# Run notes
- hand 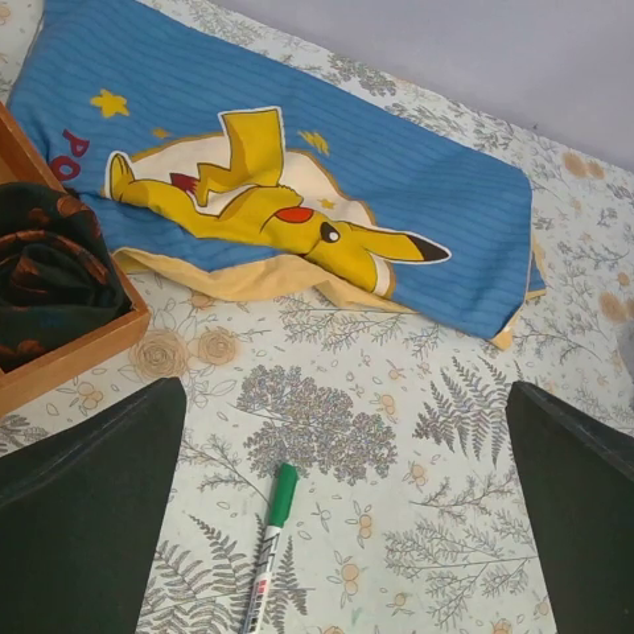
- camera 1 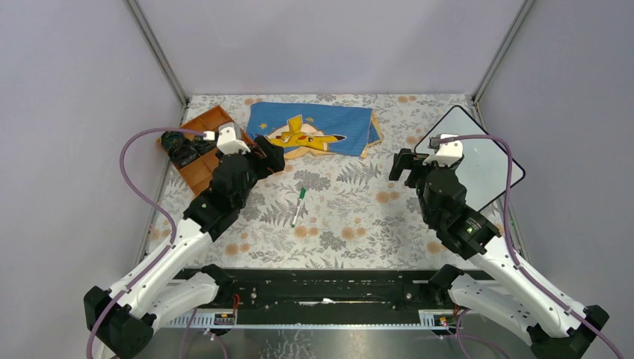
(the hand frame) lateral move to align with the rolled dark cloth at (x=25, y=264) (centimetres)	left: 18.3
